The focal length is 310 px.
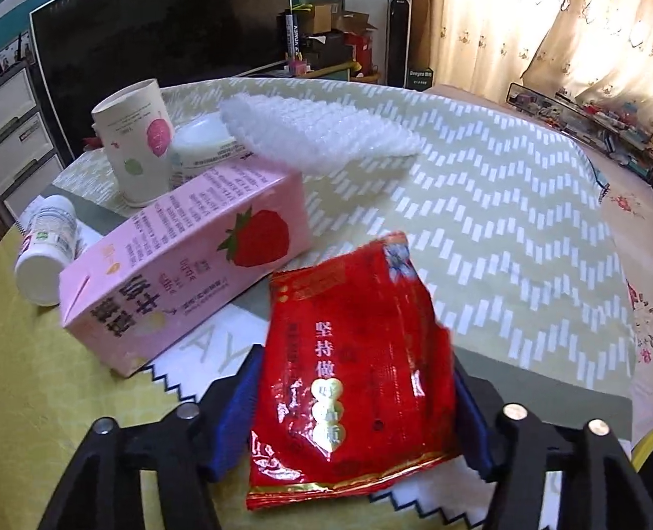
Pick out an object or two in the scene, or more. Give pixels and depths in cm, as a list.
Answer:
- pink strawberry carton (183, 268): 11.6 cm
- crinkly red foil snack packet (354, 363): 10.5 cm

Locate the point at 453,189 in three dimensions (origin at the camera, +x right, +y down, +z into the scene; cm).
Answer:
(8.6, -5.2, 19.4)

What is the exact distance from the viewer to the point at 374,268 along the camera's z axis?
5.05 inches

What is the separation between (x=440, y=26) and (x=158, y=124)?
273.3 centimetres

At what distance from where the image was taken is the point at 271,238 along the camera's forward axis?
0.141m

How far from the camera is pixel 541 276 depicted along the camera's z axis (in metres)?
0.144

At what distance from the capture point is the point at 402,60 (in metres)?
1.851

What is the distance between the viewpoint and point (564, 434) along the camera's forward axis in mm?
55

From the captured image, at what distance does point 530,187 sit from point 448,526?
0.219m

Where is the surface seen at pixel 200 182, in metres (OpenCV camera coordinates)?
(-0.057, -0.037, 0.128)

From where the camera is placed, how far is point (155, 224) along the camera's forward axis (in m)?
0.115

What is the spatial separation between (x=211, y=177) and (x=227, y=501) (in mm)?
136

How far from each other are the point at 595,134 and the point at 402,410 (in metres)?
2.402

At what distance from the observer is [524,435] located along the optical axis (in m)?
0.056

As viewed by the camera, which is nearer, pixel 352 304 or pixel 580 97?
pixel 352 304

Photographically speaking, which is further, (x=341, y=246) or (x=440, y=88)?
(x=440, y=88)

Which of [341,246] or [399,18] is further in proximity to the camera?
[399,18]

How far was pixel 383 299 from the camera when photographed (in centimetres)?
11.8
